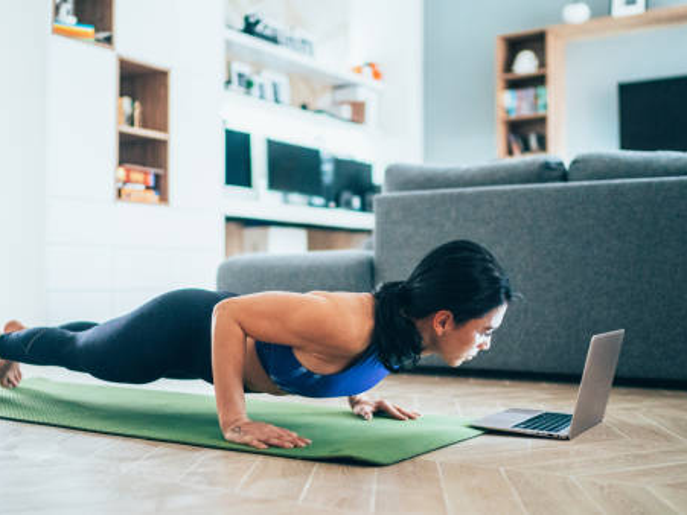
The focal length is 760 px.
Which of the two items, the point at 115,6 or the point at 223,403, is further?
the point at 115,6

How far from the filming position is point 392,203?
3.21 meters

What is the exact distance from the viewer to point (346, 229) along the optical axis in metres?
6.91

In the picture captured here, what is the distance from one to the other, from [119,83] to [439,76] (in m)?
3.87

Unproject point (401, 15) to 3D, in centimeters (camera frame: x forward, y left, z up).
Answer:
(752, -57, 238)

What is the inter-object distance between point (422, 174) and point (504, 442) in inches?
63.3

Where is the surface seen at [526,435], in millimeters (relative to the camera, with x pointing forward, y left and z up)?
(1894, -451, -438)

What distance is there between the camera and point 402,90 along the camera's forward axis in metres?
7.51

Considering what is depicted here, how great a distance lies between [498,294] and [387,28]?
21.4 feet

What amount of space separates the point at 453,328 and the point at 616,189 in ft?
5.15

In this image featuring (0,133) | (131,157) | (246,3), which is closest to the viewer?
(0,133)

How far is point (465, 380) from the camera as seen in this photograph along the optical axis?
9.98ft

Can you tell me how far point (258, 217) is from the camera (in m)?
5.64

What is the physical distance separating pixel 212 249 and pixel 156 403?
2.73m

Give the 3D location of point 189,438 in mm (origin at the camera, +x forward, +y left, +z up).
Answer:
(1749, 356, -418)

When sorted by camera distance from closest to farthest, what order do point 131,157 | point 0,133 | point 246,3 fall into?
point 0,133 → point 131,157 → point 246,3

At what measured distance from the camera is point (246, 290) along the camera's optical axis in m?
3.46

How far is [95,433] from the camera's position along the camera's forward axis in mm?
1851

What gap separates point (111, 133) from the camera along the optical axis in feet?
14.2

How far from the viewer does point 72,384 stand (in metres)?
2.77

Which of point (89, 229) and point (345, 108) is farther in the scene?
point (345, 108)

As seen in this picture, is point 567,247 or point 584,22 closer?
point 567,247

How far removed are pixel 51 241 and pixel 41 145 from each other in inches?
20.1
